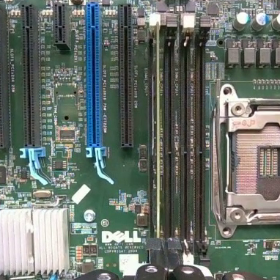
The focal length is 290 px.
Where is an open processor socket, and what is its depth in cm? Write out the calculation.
Position in the image: (270, 159)
Opposite edges: (267, 99), (269, 223)
Apparent span = √((269 - 267)² + (223 - 99)²) = 124 px
True span ≈ 8.3 cm
Depth = focal length × true span / apparent span = 290 × 8.3 / 124 = 19.4 cm
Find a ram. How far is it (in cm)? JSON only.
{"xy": [159, 124], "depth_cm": 17.4}
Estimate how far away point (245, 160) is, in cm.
19.4
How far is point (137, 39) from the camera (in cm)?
19.1
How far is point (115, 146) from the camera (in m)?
0.194
